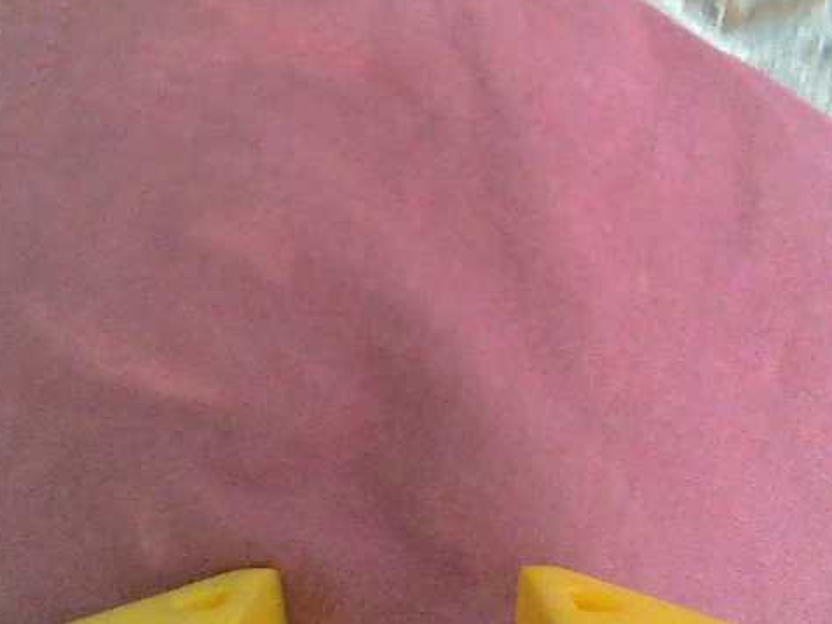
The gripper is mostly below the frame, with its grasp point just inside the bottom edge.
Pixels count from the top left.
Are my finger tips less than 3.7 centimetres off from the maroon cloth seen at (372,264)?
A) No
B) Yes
A) No

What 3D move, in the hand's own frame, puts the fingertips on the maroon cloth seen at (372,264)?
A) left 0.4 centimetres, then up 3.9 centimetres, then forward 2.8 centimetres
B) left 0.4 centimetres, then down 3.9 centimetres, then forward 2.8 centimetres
A) left 0.4 centimetres, then up 3.9 centimetres, then forward 2.8 centimetres

